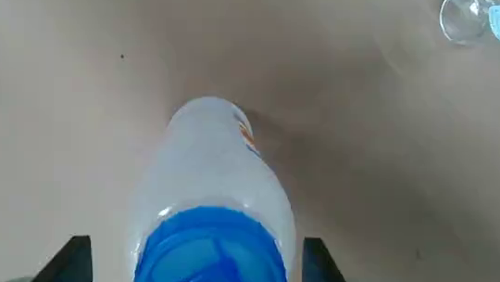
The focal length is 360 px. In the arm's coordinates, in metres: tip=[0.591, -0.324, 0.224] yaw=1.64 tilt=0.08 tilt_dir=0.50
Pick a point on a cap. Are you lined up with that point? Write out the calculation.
Cap: pixel (210, 279)
Going straight down, the gripper lands at: (199, 243)
Gap right in the picture: about 0.006 m
Gap up in the picture: about 0.011 m (measured parallel to the ground, though from here the point appears below the landing spot)
Picture right, in the arm's axes = (cos(yaw), sin(yaw)) = (cos(1.64), sin(1.64)) = (-0.069, 0.998)
Picture up, in the arm's axes = (-sin(yaw), cos(yaw)) = (-0.998, -0.069)
Move = gap right * picture right + gap up * picture up = 0.006 * (-0.069, 0.998) + 0.011 * (-0.998, -0.069) = (-0.011, 0.005) m
Goal = tip + move = (0.591, -0.324) + (-0.011, 0.005) = (0.580, -0.319) m
Length of the move = sqrt((-0.011)^2 + 0.005^2) = 0.012 m
Lined up (within 0.02 m)? 0.012 < 0.02, so yes
